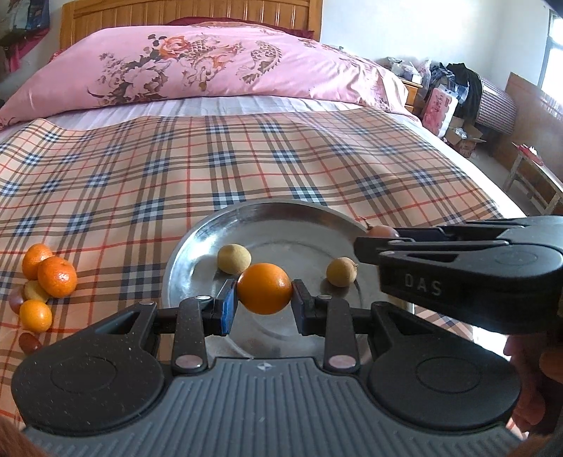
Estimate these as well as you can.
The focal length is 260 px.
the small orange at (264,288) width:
0.030 meters
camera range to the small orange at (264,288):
0.137 meters
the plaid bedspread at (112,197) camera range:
0.313 meters
